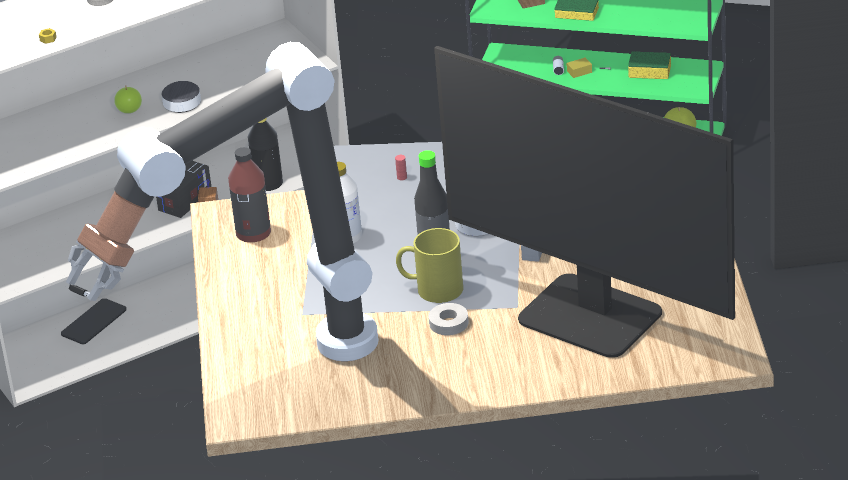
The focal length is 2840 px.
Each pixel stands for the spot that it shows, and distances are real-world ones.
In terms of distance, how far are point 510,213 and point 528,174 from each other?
0.359 ft

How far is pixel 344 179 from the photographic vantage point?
5.250 m

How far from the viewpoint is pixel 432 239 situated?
5162 millimetres

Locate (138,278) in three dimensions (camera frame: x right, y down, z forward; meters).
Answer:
(-0.681, 0.092, 6.767)

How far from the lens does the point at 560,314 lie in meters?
5.077

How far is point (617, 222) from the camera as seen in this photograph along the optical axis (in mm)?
4905

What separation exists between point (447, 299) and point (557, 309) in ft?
0.673

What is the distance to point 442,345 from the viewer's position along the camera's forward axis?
16.553 ft

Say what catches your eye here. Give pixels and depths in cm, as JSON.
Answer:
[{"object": "monitor", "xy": [589, 198], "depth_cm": 491.5}, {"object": "cylinder", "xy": [401, 167], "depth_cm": 545.6}]

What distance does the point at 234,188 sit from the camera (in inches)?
207.87

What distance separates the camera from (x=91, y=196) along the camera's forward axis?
657.5cm

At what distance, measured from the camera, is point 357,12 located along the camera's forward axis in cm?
771.8

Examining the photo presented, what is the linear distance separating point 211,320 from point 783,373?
1.673m

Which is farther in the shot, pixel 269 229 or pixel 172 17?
pixel 172 17

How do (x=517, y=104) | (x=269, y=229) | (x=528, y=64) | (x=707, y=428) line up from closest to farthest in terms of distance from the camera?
1. (x=517, y=104)
2. (x=269, y=229)
3. (x=707, y=428)
4. (x=528, y=64)

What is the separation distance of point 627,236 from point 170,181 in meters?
0.812

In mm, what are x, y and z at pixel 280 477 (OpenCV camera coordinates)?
(-312, 516, 6162)

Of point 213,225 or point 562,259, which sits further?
point 213,225
